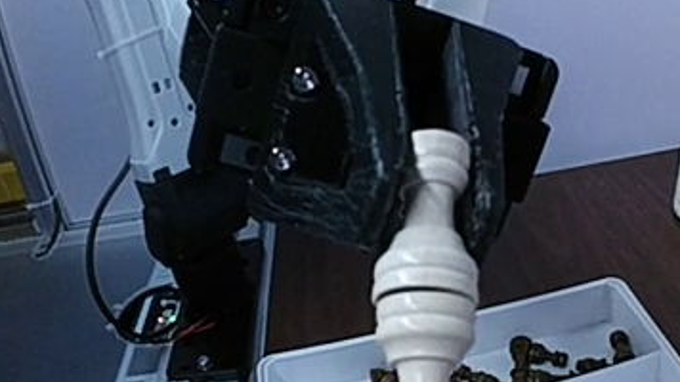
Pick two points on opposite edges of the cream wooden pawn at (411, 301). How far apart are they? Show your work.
True size: about 1.6 cm
Edges: (373, 301), (476, 301)
Size in pixels = 476 - 373 = 103 px
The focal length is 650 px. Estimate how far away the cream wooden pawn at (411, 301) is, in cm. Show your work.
Distance = focal length * true size / size in pixels = 650 * 1.6 / 103 = 10.1 cm
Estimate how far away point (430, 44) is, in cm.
17.0
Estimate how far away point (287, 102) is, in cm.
15.9
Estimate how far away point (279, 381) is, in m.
0.436
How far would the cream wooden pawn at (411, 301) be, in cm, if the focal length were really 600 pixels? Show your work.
Distance = focal length * true size / size in pixels = 600 * 1.6 / 103 = 9.3 cm
